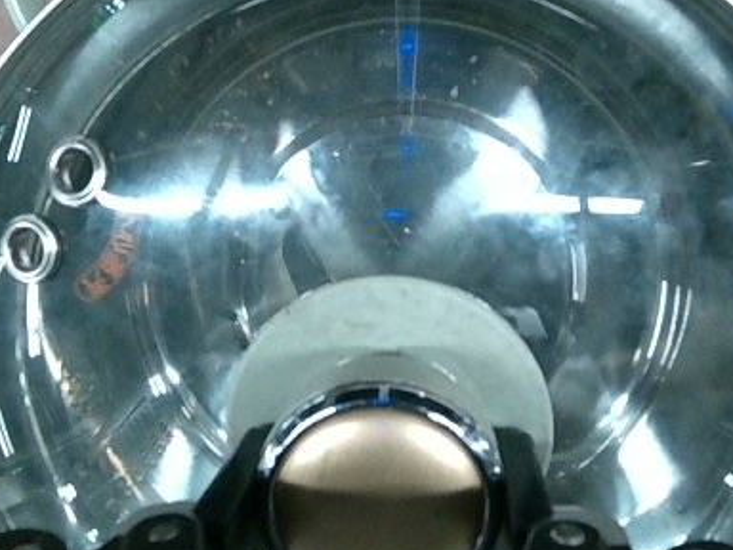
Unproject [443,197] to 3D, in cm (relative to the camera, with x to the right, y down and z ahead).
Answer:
(2.3, -2.3, 21.6)

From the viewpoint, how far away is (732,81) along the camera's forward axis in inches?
6.91

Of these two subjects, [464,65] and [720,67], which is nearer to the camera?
[720,67]

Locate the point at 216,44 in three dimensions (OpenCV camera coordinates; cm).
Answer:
(-4.0, -6.1, 19.6)

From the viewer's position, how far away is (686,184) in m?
0.197

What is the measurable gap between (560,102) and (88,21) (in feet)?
0.407

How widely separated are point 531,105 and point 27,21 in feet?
0.434

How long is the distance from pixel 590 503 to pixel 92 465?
5.77 inches

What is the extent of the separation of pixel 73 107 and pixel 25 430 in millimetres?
91

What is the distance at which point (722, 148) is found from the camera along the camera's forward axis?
186mm

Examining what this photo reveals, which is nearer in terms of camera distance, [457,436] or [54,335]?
[457,436]

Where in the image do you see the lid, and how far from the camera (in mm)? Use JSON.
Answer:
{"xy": [581, 170], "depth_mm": 208}

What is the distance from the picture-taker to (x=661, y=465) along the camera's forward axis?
216 millimetres

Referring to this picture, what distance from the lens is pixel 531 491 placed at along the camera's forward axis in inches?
5.26

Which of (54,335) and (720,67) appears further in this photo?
(54,335)

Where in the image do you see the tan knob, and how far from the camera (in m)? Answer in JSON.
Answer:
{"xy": [380, 493], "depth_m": 0.137}

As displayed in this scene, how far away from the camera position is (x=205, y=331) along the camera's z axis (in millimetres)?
223

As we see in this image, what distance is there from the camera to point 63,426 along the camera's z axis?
0.223 meters

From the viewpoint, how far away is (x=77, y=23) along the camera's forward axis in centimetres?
18.3
